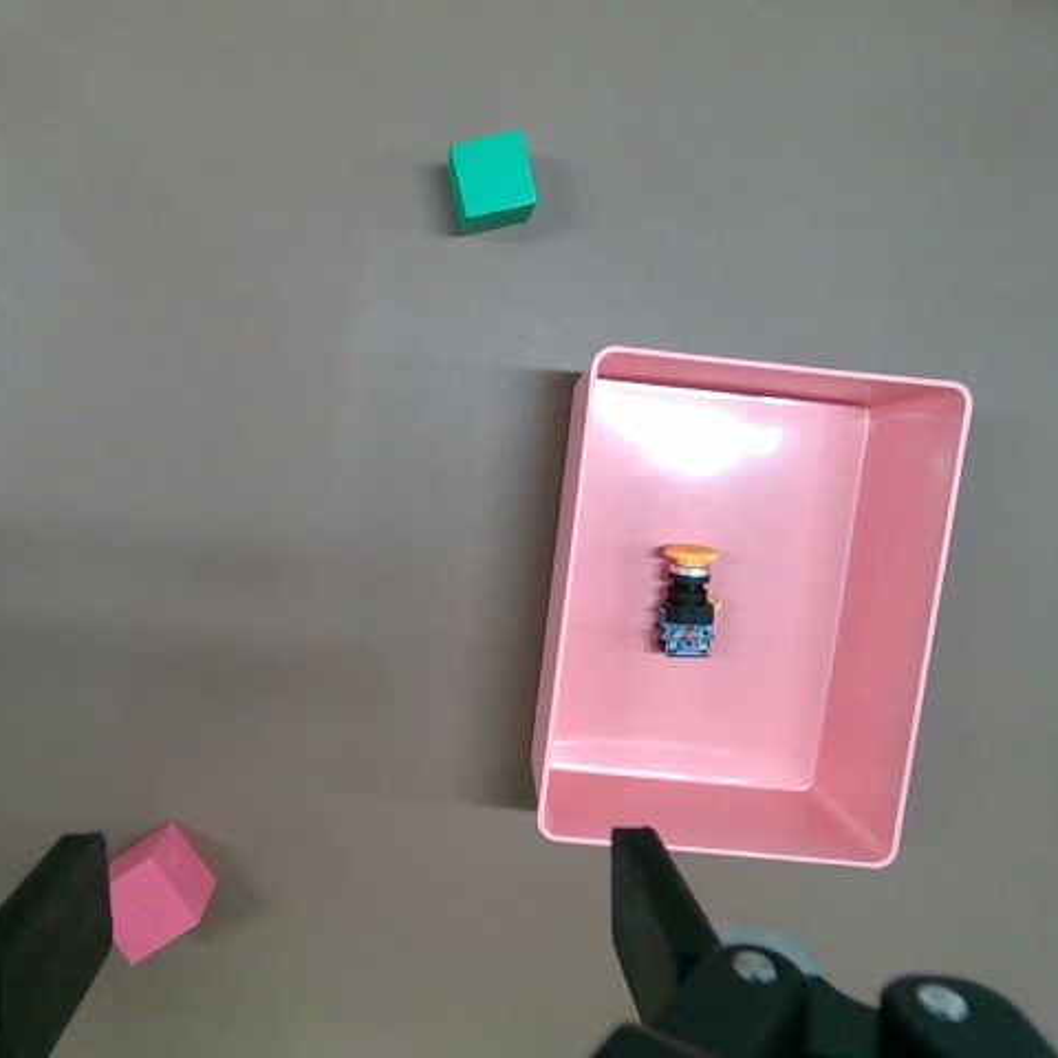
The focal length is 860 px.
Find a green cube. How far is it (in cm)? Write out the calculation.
Pixel: (492, 181)
Edge pixels: (483, 137), (500, 226)
Apparent span = sqrt((500 - 483)^2 + (226 - 137)^2) = 91 px
True span ≈ 5.7 cm
Distance from the camera = focal length * true span / apparent span = 860 * 5.7 / 91 = 53.9 cm
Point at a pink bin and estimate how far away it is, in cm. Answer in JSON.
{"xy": [768, 748], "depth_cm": 65.6}
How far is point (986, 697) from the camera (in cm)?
65.1
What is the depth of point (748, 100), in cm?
59.8
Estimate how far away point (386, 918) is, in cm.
67.0
